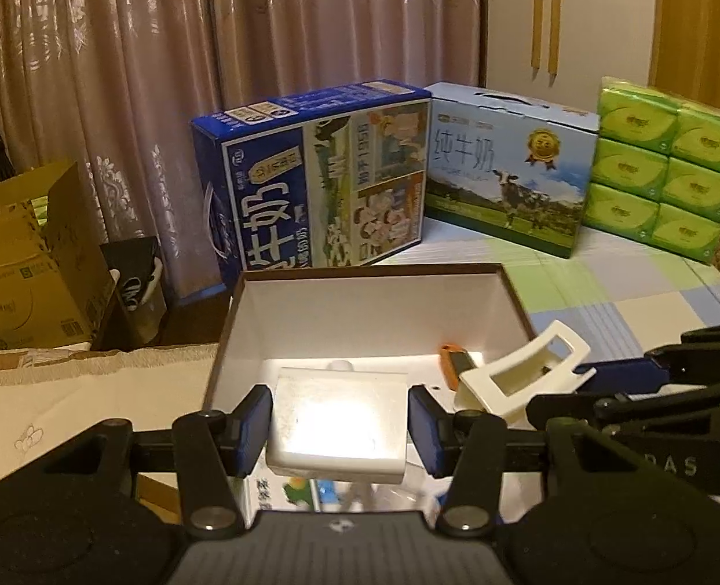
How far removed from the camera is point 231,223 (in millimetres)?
422

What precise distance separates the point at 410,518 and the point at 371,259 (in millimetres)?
527

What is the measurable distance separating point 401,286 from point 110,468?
34.7 cm

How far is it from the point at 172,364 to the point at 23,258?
1.417 feet

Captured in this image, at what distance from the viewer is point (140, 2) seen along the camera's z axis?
1012 mm

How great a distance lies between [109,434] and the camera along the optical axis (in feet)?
0.26

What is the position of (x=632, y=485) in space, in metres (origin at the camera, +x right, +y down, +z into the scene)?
(0.050, 0.035, 0.061)

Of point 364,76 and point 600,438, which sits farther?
point 364,76

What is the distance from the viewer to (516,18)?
1.00 m

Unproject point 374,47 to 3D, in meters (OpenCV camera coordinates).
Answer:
(0.055, -0.802, 1.255)

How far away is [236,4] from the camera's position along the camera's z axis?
1.03 metres

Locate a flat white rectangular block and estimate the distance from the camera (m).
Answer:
(337, 422), 0.143 m

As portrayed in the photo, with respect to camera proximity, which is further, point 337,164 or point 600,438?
point 337,164

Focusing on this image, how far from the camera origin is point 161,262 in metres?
1.51

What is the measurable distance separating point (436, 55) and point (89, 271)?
1.29 metres

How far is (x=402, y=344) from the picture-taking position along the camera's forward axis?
0.45 m

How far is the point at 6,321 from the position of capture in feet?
2.64

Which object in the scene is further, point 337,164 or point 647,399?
point 337,164
